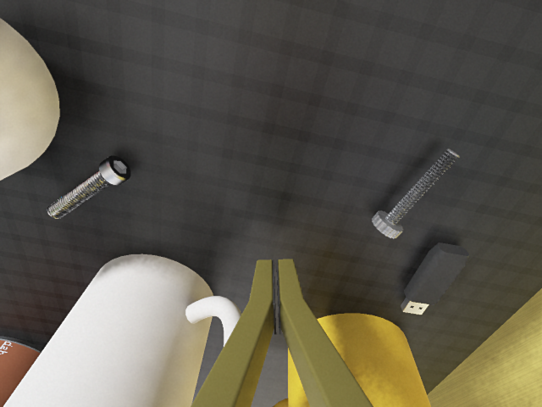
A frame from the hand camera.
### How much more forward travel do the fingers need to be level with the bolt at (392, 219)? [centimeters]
0.7 centimeters.

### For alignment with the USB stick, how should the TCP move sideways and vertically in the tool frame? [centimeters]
Jog 8.4 centimeters right and 1.2 centimeters down.

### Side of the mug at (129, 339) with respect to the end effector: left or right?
The mug at (129, 339)? left.

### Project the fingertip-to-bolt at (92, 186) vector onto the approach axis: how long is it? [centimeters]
About 1.1 centimeters.

